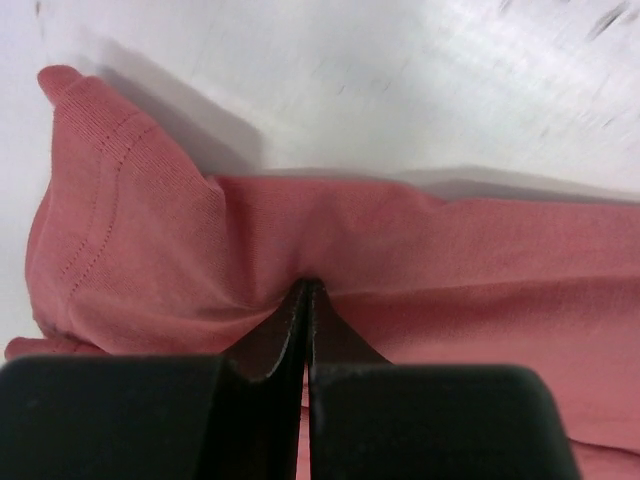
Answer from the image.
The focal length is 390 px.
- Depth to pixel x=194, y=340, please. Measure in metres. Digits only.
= 0.163
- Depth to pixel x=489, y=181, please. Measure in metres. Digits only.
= 0.118
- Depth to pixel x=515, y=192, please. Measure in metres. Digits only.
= 0.119
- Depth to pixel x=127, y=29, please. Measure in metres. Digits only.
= 0.107
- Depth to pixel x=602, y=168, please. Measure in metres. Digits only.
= 0.113
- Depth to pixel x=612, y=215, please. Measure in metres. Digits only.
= 0.120
